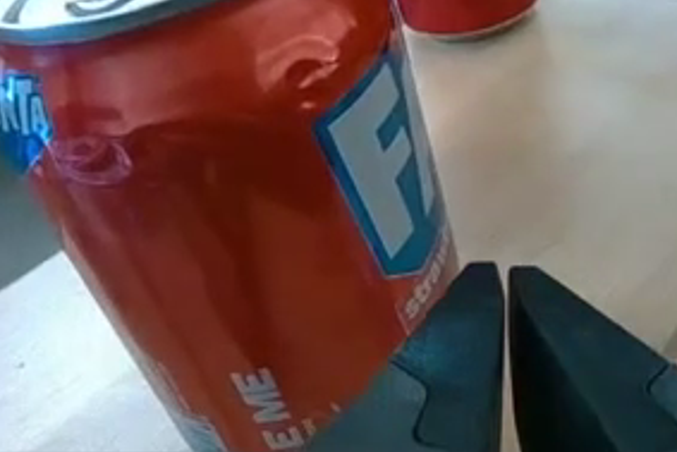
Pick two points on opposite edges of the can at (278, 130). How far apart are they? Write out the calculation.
Physical size ≈ 5.9 cm
Endpoints: (69, 257), (408, 52)
Size in pixels = sqrt((408 - 69)^2 + (257 - 52)^2) = 396 px
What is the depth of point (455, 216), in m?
0.243
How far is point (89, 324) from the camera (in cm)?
23.5
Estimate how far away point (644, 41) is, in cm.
30.6
